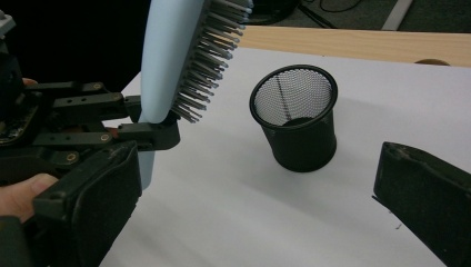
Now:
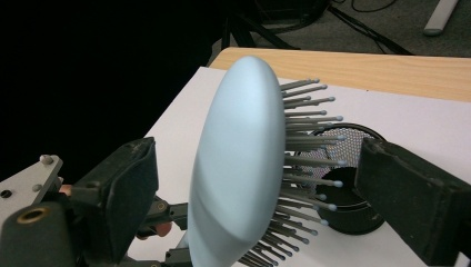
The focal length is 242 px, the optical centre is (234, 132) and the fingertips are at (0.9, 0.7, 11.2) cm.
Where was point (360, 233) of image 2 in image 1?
[309, 170]
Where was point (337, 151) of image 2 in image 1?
[292, 92]
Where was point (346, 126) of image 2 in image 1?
[301, 67]
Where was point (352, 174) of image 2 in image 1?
[308, 121]
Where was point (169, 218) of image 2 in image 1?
[124, 108]
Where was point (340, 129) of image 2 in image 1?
[296, 70]
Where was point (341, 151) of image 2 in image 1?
[297, 92]
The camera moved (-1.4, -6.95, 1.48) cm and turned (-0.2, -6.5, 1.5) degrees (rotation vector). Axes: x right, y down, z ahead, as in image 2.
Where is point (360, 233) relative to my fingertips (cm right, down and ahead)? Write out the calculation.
In image 1: (309, 170)
Lens distortion: small
Corrected for the turn = (309, 170) rotated by (0.2, 6.5, -1.5) degrees = (341, 168)
Disparity in y = 168 - 233 = -65 px
Pixels from centre = 168 - 132 = 36 px
Depth = (focal length * move down - pixels from centre * move ahead) / disparity = (242 * (-6.95) - 36 * 1.48) / (-65) = (-1681.9 - 53.28) / (-65) = -1735.18 / (-65) = 26.7 cm
Right of the camera = (x - centre x) * depth / focal length = (360 - 234) * 26.7 / 242 = 13.9 cm
Down from the camera = (y - centre y) * depth / focal length = (233 - 132) * 26.7 / 242 = 11.1 cm
Offset = (right, down, depth) - fingertips = (13.9, 11.1, 26.7) - (0.9, 0.7, 11.2) = (13.0, 10.4, 15.5) cm
Between the fingers? no
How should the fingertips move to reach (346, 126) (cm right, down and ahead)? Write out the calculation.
In image 1: (301, 67)
Lens distortion: small
Corrected for the turn = (301, 67) rotated by (0.2, 6.5, -1.5) degrees = (330, 61)
Disparity in y = 61 - 126 = -65 px
Pixels from centre = 61 - 132 = -71 px
Depth = (focal length * move down - pixels from centre * move ahead) / disparity = (242 * (-6.95) - (-71) * 1.48) / (-65) = (-1681.9 - (-105.08)) / (-65) = -1576.82 / (-65) = 24.3 cm
Right of the camera = (x - centre x) * depth / focal length = (346 - 234) * 24.3 / 242 = 11.2 cm
Down from the camera = (y - centre y) * depth / focal length = (126 - 132) * 24.3 / 242 = -0.6 cm
Offset = (right, down, depth) - fingertips = (11.2, -0.6, 24.3) - (0.9, 0.7, 11.2) = (10.3, -1.3, 13.1) cm
Between the fingers? no
